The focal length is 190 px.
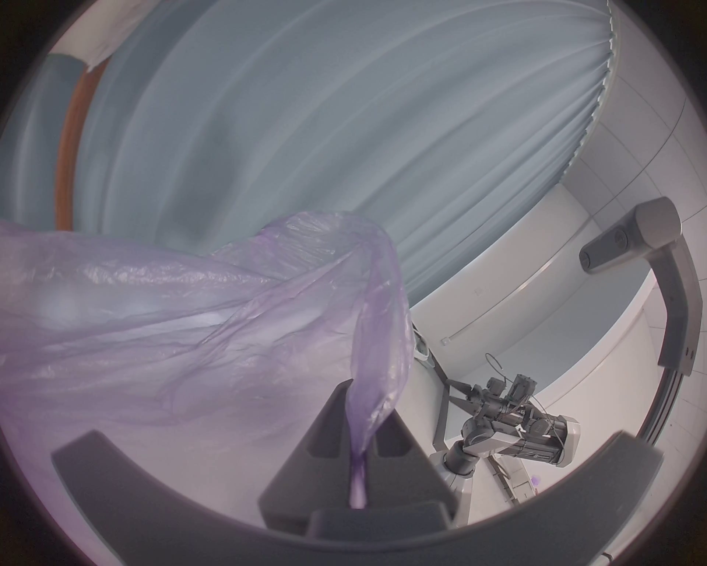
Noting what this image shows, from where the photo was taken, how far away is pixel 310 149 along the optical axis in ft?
1.052

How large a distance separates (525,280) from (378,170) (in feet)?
7.885

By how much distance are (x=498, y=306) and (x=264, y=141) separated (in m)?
2.547

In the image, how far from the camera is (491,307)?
195.0 cm

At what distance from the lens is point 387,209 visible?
1.948 ft

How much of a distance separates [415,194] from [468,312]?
2.015m

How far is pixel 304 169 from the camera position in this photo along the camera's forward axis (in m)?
0.358

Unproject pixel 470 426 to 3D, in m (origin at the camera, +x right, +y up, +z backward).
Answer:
(0.265, -0.323, -0.326)

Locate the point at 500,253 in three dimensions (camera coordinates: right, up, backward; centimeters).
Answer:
(172.2, 35.4, -187.7)

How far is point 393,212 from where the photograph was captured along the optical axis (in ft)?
1.968

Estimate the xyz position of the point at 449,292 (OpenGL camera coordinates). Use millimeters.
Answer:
(1164, -110, -2163)

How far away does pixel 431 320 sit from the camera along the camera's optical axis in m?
2.261

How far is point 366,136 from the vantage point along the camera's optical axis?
0.350 m

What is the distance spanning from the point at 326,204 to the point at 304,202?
53 mm

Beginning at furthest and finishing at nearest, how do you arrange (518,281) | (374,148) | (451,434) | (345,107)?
(518,281), (451,434), (374,148), (345,107)

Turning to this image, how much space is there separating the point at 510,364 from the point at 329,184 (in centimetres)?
218.7

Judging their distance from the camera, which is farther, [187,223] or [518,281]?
[518,281]

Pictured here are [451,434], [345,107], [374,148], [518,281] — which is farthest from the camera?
[518,281]

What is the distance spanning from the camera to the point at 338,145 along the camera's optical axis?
13.68 inches

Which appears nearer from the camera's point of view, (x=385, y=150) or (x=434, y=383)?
(x=385, y=150)

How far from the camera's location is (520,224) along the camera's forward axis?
1.750m

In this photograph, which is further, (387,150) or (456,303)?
(456,303)

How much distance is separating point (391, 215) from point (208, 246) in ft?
1.745
